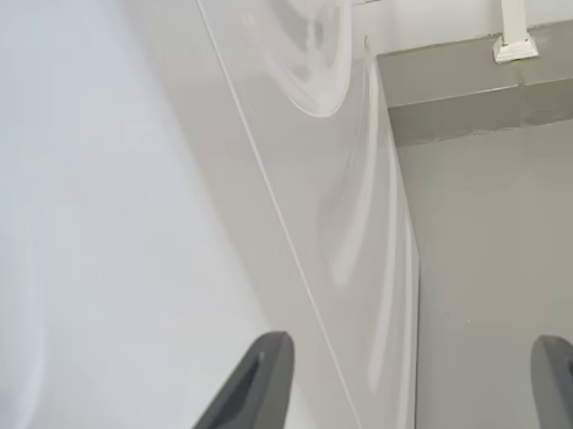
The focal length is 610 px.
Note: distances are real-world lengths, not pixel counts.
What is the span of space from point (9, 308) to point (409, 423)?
14.10 inches

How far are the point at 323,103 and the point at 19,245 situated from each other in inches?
7.34

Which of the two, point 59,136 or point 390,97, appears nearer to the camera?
point 59,136

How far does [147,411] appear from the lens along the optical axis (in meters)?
0.282

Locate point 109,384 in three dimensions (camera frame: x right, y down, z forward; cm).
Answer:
(-7.6, 7.5, 27.4)

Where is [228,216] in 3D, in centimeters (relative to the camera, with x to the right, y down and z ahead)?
(-2.0, 0.1, 21.8)

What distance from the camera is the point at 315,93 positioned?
1.149ft

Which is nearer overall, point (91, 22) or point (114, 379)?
point (91, 22)

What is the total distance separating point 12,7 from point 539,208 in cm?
71.2

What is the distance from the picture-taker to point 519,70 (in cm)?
91.9

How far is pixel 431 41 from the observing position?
3.333 ft

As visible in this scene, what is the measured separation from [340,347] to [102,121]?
0.188 m

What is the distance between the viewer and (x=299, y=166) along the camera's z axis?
30.3cm

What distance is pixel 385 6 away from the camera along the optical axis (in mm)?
997

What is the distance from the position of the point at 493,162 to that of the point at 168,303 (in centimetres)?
74.8

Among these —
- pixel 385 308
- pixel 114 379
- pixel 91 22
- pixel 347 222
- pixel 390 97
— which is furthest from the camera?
pixel 390 97

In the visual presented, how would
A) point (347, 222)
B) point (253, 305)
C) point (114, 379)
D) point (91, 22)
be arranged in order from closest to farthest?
point (91, 22)
point (253, 305)
point (114, 379)
point (347, 222)

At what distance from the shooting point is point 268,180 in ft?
0.849

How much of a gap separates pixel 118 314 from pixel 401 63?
0.902 m

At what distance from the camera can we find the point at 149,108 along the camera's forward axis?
0.190 meters

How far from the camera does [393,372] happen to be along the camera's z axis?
18.36 inches

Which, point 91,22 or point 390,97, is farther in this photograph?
point 390,97

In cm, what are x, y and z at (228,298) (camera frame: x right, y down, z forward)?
(-2.1, 3.2, 23.1)
